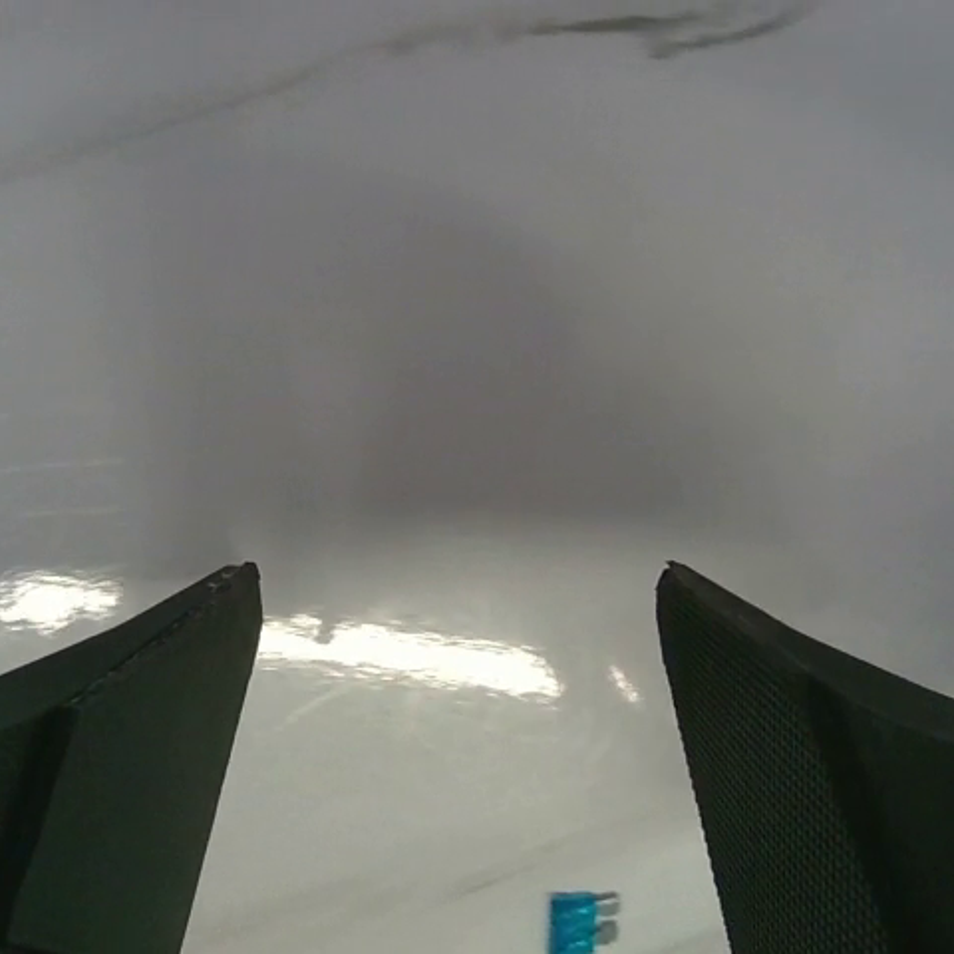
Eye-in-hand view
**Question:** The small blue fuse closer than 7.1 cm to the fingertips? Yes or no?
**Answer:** No.

